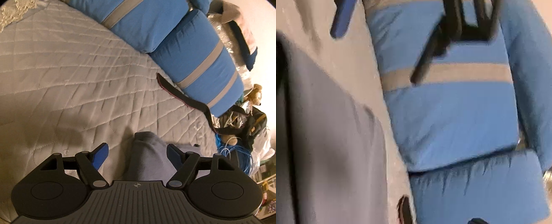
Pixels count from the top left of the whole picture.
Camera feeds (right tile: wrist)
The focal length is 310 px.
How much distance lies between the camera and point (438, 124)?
0.65m

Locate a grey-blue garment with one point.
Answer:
(326, 155)

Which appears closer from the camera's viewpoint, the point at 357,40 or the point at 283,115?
the point at 283,115

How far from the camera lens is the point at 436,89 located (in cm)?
66.5

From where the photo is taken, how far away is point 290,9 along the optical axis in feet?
0.86

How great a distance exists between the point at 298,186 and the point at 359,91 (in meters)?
0.33

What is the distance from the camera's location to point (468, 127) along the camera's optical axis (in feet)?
2.19

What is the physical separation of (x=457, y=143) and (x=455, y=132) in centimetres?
2.4

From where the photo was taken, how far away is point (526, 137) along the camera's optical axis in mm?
797

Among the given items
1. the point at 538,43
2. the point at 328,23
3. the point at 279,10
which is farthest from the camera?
the point at 538,43

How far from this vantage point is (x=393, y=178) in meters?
0.51

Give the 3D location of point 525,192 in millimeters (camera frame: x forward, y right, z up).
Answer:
(646, 251, -171)

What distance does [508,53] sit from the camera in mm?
848

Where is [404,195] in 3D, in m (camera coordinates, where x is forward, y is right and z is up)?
(0.546, -0.016, -0.149)

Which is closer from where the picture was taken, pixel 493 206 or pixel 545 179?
pixel 493 206

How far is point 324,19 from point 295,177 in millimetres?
292

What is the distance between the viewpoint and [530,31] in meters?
0.87

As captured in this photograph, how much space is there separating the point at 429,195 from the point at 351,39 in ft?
1.11
